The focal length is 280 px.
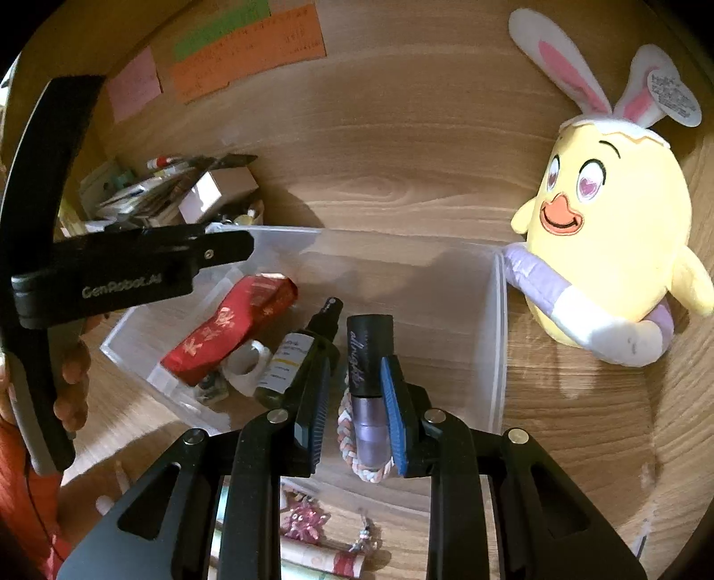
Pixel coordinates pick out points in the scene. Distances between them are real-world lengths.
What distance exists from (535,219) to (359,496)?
0.228 m

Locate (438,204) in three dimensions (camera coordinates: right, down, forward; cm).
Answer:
(9.2, -9.7, 27.0)

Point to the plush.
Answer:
[612,232]

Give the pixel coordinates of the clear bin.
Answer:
[499,339]

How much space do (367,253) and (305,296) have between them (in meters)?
0.081

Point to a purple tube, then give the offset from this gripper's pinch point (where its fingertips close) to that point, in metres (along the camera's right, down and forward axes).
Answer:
[369, 393], offset (0.008, 0.012, 0.003)

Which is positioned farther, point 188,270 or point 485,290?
point 485,290

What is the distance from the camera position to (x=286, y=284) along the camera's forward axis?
0.233m

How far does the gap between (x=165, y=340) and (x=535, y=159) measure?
382 millimetres

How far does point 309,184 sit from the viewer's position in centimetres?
29.5

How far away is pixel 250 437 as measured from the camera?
6.6cm

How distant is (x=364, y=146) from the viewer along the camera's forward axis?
0.814 feet

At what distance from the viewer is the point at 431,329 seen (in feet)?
0.706

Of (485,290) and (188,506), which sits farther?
(485,290)

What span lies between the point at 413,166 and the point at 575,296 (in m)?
0.196

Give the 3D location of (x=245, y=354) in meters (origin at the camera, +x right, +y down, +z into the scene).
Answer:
(-0.078, 0.043, 0.189)

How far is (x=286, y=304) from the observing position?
230 millimetres

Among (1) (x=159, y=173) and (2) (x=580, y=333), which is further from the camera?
(1) (x=159, y=173)

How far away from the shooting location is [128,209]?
211mm

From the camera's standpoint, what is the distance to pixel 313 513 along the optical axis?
0.415ft
